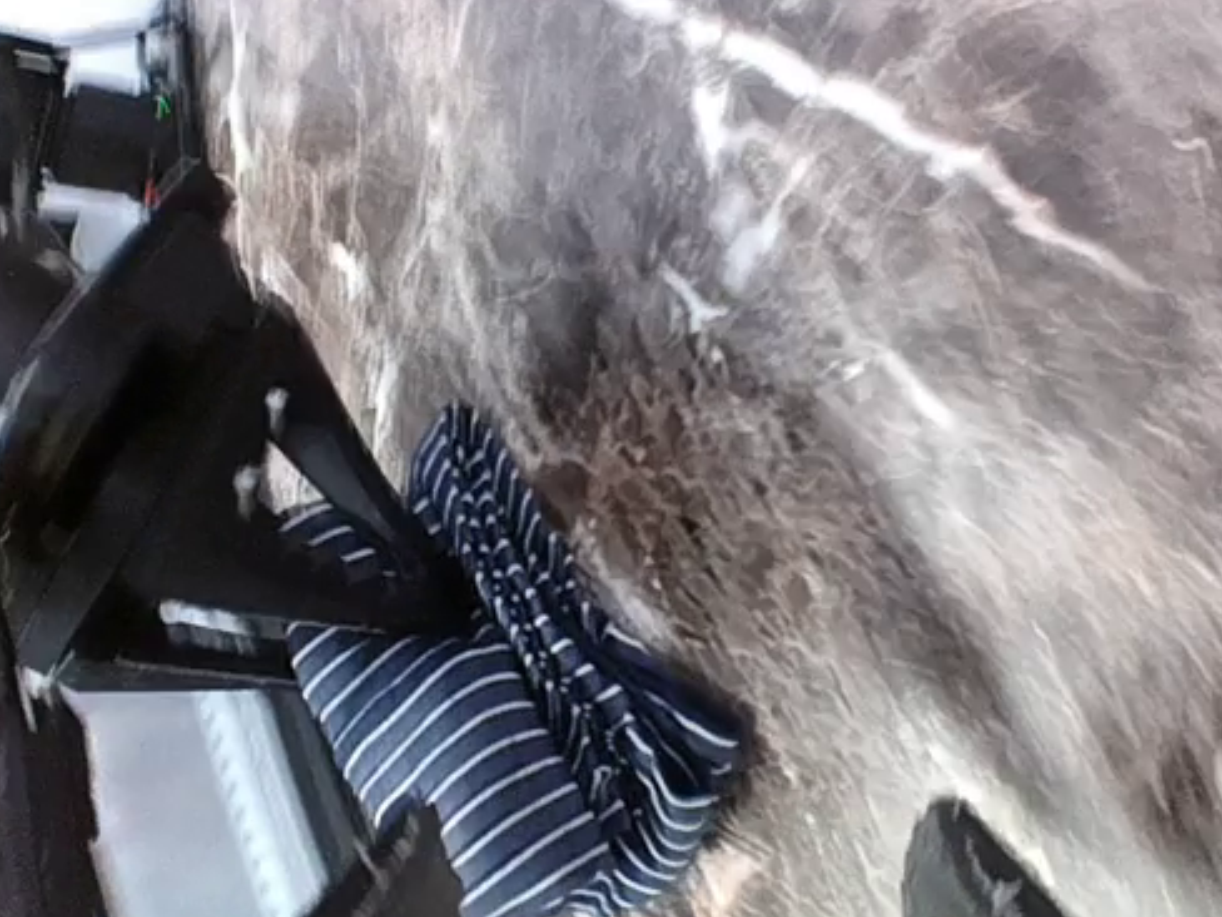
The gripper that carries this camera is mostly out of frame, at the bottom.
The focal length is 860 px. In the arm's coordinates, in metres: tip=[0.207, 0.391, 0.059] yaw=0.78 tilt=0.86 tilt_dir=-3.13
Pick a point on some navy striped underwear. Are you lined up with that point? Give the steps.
Navy striped underwear: pixel (577, 767)
Going straight down, the gripper lands at: (681, 884)
Offset right in the picture: about -0.052 m
Offset up in the picture: about 0.000 m
Picture right, in the arm's axes = (cos(yaw), sin(yaw)) = (cos(0.78), sin(0.78)) = (0.711, 0.703)
Picture up, in the arm's axes = (-sin(yaw), cos(yaw)) = (-0.703, 0.711)
Move = offset right * picture right + offset up * picture up = -0.052 * (0.711, 0.703) + 0.000 * (-0.703, 0.711) = (-0.037, -0.037) m
Goal = tip + move = (0.207, 0.391) + (-0.037, -0.037) = (0.170, 0.354) m
Length of the move = sqrt((-0.037)^2 + (-0.037)^2) = 0.052 m
Lined up (within 0.02 m)? 0.052 >= 0.02, so no
